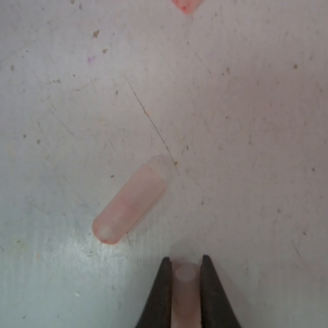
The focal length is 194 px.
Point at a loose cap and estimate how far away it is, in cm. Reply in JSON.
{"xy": [130, 200], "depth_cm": 9.5}
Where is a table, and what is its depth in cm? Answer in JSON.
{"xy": [308, 134], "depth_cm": 9.8}
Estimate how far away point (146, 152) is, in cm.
9.9
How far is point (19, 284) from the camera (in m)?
0.099
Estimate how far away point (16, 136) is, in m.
0.100
